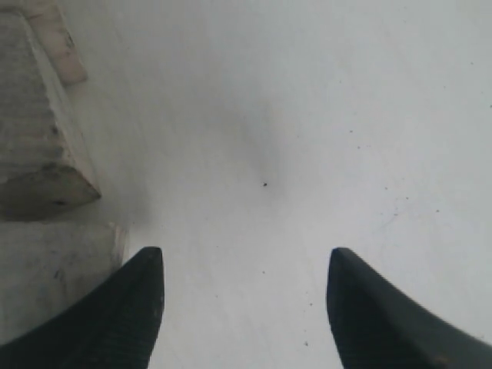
jaw tip to the smallest cube at [54, 277] distance - 2 inches.
